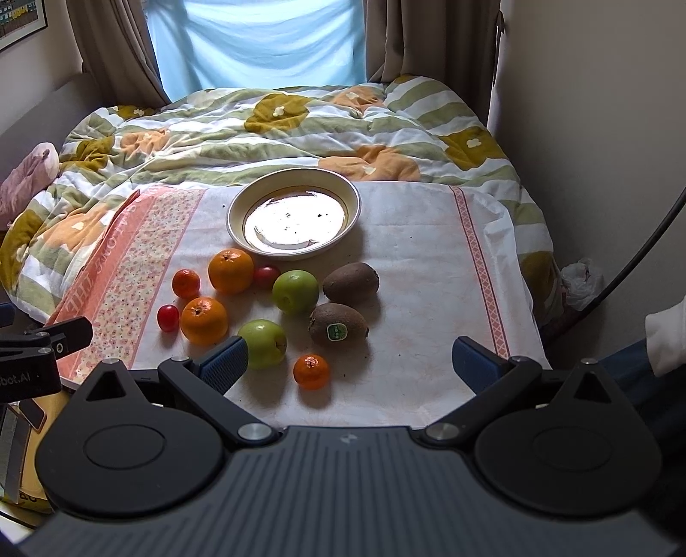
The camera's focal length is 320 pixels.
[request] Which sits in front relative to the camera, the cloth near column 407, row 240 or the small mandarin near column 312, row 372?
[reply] small mandarin
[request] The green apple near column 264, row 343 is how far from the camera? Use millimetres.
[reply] 310
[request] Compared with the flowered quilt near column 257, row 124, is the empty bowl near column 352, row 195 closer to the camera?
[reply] Yes.
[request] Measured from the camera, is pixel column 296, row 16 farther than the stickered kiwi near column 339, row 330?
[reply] Yes.
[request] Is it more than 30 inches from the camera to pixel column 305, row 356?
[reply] No.
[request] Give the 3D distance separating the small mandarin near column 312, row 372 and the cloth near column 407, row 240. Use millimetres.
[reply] 237
